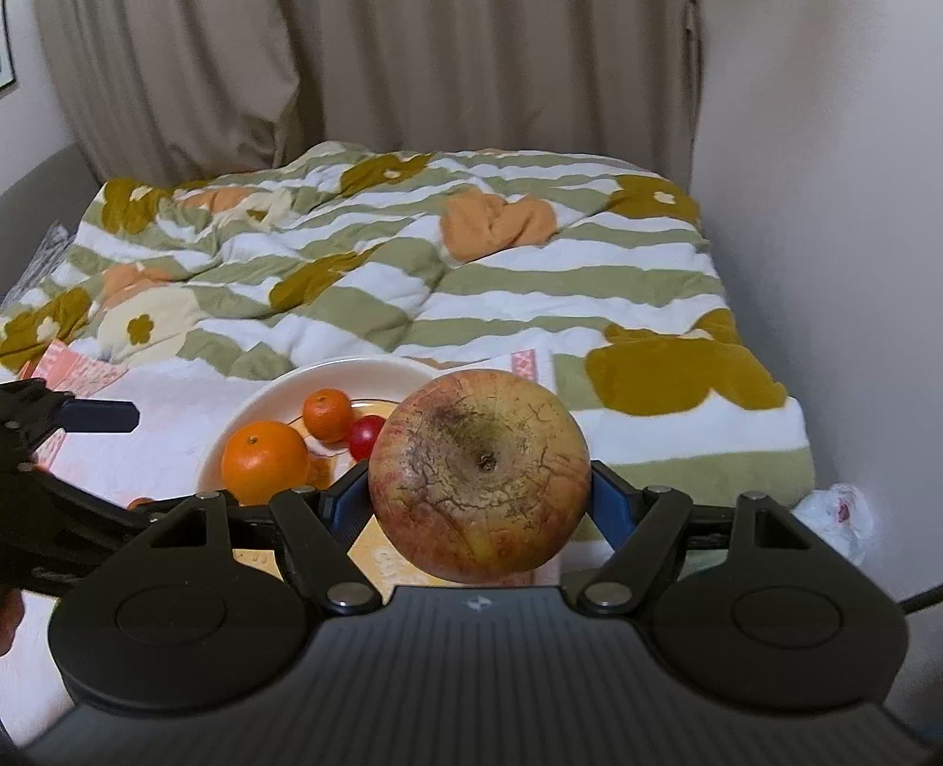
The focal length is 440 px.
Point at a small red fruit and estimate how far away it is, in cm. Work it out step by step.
Position in the image: (355, 442)
Edge pixels: (352, 457), (372, 414)
Span in the image = √((372 - 352)² + (457 - 414)²) = 47 px
Actual span ≈ 3.0 cm
Distance from the camera = focal length × actual span / span in the image = 440 × 3.0 / 47 = 28.1 cm
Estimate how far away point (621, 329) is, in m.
0.576
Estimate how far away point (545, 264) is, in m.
0.726
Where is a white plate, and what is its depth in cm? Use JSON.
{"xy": [388, 379], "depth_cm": 29.4}
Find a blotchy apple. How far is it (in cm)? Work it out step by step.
Position in the image: (479, 466)
Edge pixels: (374, 506), (585, 443)
Span in the image = √((585 - 374)² + (506 - 443)²) = 220 px
Actual span ≈ 6.0 cm
Distance from the camera = focal length × actual span / span in the image = 440 × 6.0 / 220 = 12.0 cm
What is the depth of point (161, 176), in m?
1.183
